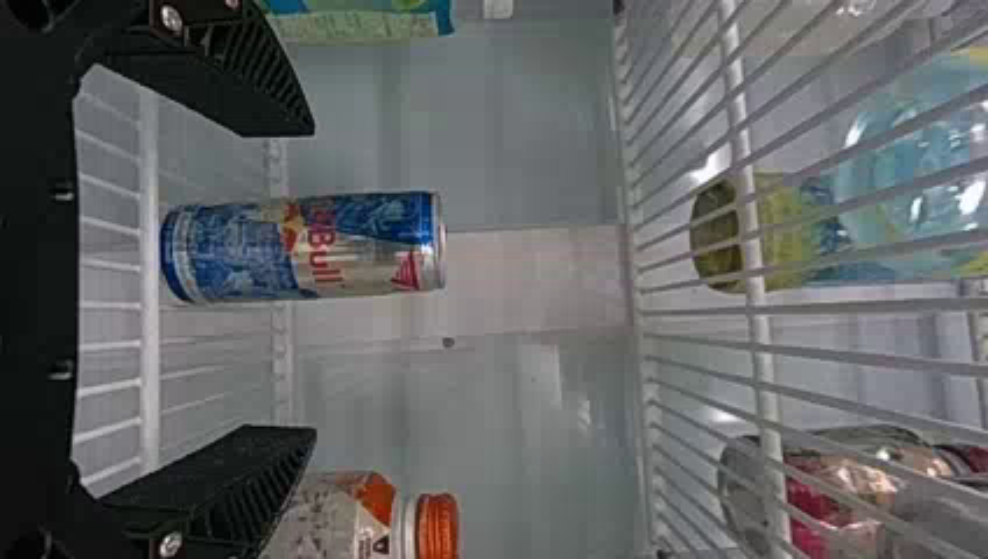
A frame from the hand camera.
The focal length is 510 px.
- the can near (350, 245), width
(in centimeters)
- Approx. 4.9 centimeters.
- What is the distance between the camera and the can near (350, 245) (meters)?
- Approx. 0.238 meters.
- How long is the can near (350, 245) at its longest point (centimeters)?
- Approx. 13.3 centimeters.
